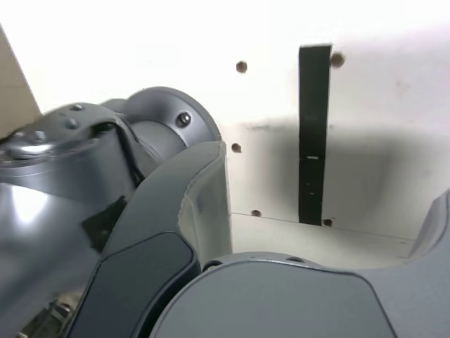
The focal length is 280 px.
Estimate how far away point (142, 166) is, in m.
0.175
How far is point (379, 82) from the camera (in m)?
0.172
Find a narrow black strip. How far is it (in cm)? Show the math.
Location: (314, 133)
Opposite edges: (299, 134), (326, 134)
Size in the image = 326 - 299 = 27 px
True size ≈ 2.0 cm
Distance = focal length × true size / size in the image = 280 × 2.0 / 27 = 20.7 cm
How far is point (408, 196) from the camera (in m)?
0.203
